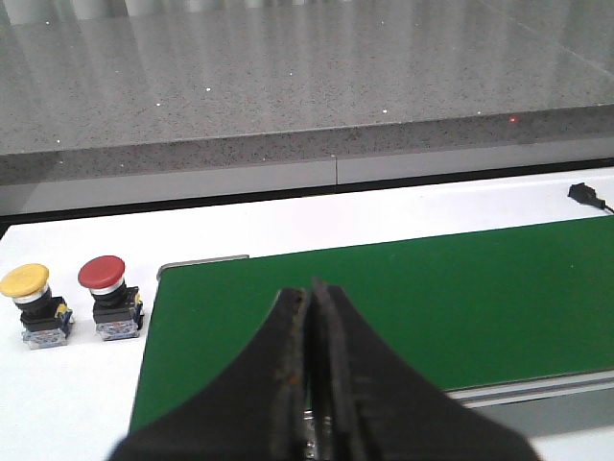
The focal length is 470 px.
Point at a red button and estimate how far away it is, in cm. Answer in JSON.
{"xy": [103, 271], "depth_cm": 40.5}
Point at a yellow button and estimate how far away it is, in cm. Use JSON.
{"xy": [24, 280], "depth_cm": 40.0}
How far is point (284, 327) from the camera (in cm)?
9.3
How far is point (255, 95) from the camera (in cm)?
64.7
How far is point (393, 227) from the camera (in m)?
0.550
